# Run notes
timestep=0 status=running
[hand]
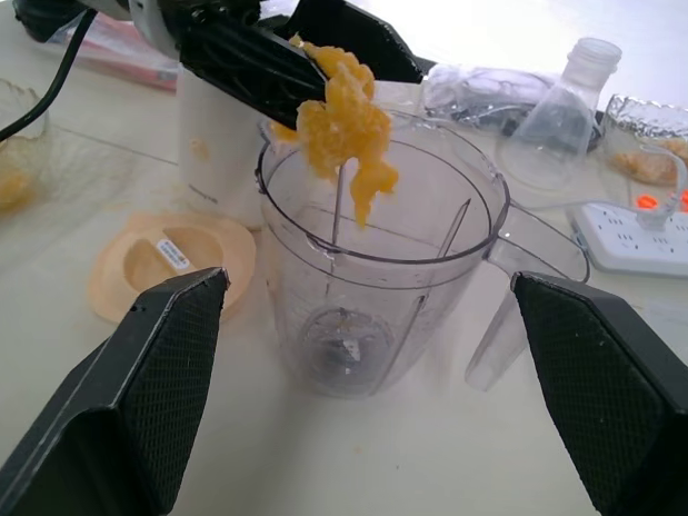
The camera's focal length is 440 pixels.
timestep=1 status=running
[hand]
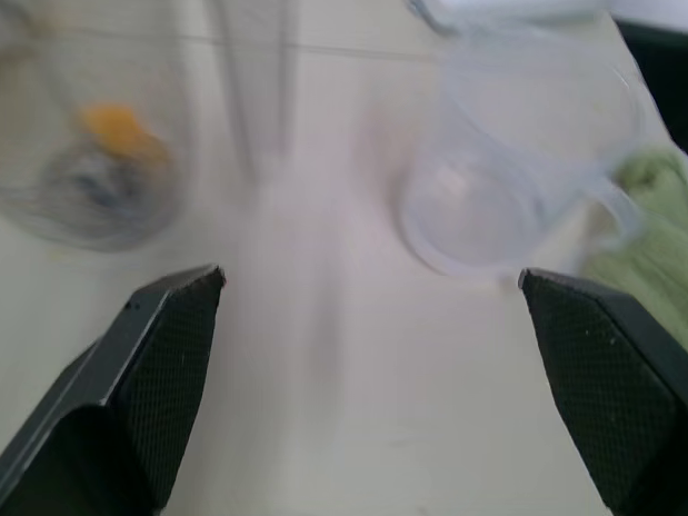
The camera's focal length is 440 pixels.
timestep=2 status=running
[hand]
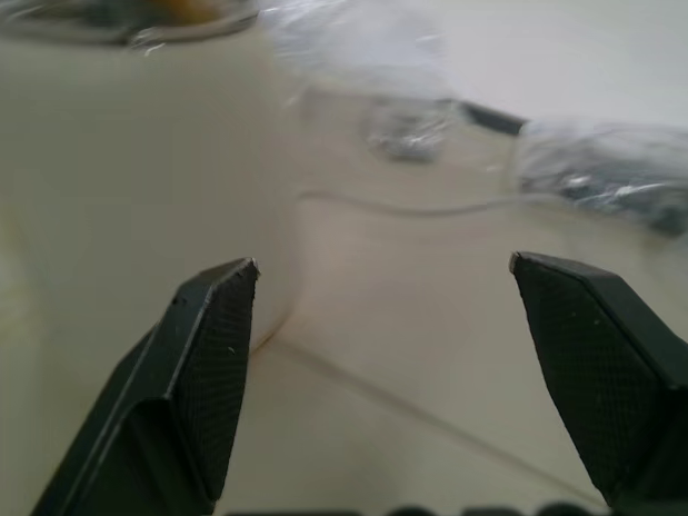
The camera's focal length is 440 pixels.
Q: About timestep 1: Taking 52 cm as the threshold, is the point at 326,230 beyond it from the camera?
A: no
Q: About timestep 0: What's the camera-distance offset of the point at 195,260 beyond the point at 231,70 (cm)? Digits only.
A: 18.7
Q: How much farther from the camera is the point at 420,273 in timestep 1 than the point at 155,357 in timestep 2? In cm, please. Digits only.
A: 20.0
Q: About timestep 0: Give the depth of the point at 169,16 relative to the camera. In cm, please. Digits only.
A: 17.7
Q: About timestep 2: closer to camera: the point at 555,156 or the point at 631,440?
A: point at 631,440
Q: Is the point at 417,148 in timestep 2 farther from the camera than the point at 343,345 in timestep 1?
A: yes
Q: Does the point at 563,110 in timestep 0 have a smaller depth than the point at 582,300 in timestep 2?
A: no
